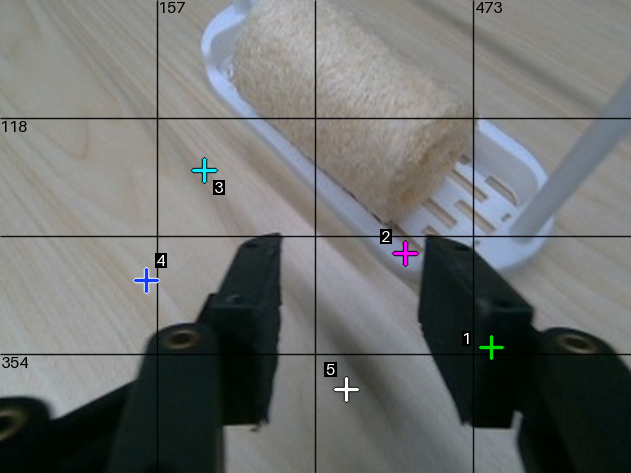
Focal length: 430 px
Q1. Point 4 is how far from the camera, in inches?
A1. 5.8

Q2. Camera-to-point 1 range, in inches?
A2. 2.8

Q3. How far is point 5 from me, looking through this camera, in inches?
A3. 5.2

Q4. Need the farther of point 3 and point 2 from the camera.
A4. point 3

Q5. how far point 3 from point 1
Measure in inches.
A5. 5.2

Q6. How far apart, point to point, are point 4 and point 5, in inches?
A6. 3.0

